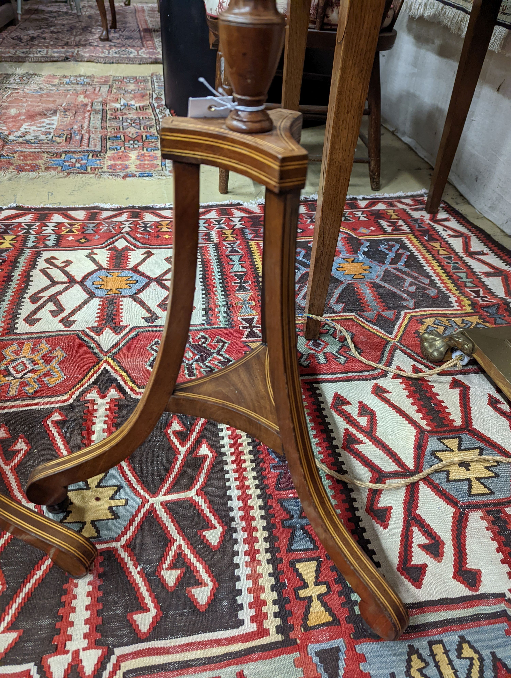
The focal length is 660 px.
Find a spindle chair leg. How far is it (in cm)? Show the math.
Pixel: (375, 123)
Edges: (374, 190), (377, 51)
Apparent size = √((377 - 374)² + (190 - 51)²) = 139 px
Actual size ≈ 35.7 cm
Depth = focal length · actual size / apparent size = 660 · 35.7 / 139 = 169.5 cm
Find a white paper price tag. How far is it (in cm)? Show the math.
Pixel: (209, 106)
Edges: (188, 108), (233, 103)
Apparent size = √((233 - 188)² + (108 - 103)²) = 45 px
Actual size ≈ 4.8 cm
Depth = focal length · actual size / apparent size = 660 · 4.8 / 45 = 70.4 cm
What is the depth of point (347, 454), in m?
0.999
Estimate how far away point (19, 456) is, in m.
0.969
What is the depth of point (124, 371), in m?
1.130
